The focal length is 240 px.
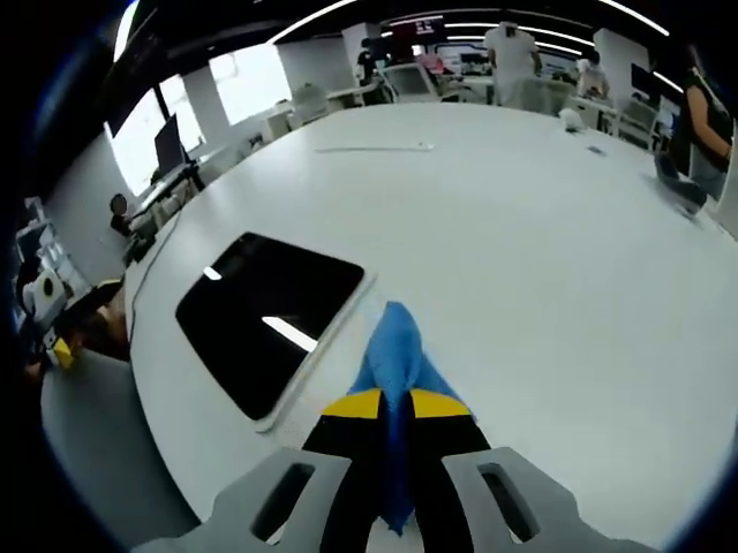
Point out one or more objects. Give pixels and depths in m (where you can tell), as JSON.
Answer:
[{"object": "mirror", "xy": [268, 317]}, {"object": "blue cleaning cloth", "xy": [398, 353], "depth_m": 0.119}, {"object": "white table", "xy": [519, 232], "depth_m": 0.214}]

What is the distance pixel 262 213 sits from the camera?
0.34 m

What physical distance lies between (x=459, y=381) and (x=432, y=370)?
0.098ft

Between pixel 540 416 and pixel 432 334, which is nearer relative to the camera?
pixel 540 416

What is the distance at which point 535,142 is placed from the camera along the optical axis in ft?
1.28

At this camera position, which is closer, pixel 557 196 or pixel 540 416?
pixel 540 416

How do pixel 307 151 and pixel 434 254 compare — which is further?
pixel 307 151

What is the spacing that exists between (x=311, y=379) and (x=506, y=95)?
2389 mm

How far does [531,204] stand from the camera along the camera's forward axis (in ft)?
0.79

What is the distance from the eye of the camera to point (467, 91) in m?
1.68

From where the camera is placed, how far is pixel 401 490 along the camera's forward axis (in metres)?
0.07

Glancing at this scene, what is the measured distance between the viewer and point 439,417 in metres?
0.08

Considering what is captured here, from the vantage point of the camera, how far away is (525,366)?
0.13 meters

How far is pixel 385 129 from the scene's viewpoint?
1.803ft

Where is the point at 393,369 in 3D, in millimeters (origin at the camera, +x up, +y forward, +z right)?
(-42, 113, 4)

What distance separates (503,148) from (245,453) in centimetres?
55.4

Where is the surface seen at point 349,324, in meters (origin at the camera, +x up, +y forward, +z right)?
(-0.032, 0.181, -0.026)

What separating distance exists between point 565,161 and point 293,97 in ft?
12.21
